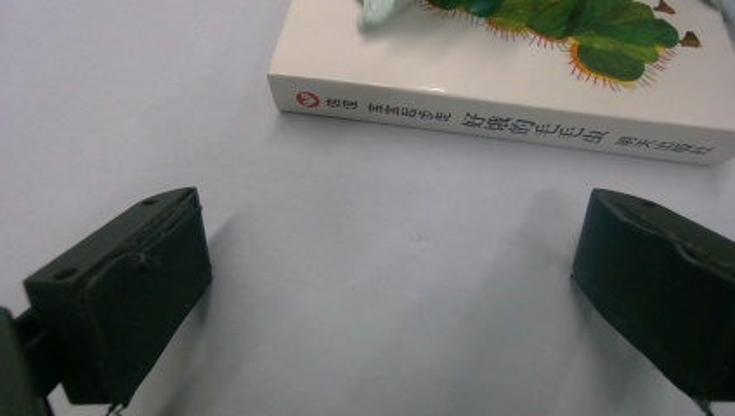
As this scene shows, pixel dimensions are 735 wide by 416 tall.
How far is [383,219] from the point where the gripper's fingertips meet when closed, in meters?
0.013

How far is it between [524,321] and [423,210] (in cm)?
3.7

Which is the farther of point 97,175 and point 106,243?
point 97,175

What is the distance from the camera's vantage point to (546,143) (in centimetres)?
11.0

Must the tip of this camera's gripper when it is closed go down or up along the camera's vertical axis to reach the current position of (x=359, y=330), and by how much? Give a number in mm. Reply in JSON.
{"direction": "down", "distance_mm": 22}

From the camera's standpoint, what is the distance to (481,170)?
10.8 centimetres

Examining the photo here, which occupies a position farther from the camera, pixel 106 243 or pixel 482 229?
pixel 482 229

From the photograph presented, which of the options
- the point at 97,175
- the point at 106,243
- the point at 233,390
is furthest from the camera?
the point at 97,175

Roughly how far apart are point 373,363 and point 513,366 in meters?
0.033

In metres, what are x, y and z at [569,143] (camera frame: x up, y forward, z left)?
(0.019, 0.109, -0.059)

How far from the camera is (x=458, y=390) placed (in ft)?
0.281

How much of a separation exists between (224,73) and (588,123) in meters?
0.110

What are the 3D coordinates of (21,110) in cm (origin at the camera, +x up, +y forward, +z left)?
(3.0, 11.4, 10.6)

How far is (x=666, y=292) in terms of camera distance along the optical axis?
2.53 inches

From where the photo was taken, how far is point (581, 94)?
10.1 cm

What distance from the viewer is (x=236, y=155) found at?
0.109 meters

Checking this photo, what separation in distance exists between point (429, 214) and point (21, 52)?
0.466ft

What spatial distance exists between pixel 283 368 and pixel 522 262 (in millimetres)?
65

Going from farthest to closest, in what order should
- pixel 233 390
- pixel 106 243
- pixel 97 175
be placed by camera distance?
1. pixel 97 175
2. pixel 233 390
3. pixel 106 243

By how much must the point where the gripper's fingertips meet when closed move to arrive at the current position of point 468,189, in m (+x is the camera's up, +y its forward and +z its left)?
(0.013, -0.008, -0.019)

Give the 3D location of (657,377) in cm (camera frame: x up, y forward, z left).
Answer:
(-4.0, 8.7, -6.8)

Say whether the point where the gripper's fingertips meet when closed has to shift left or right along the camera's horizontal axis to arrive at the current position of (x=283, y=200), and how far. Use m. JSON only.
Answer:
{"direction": "left", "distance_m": 0.033}

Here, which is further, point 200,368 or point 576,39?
point 576,39

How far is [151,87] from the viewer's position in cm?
11.8

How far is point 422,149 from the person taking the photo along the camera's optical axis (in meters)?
0.111

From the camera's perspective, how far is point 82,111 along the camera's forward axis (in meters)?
0.114

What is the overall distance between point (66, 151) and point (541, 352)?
0.460 feet
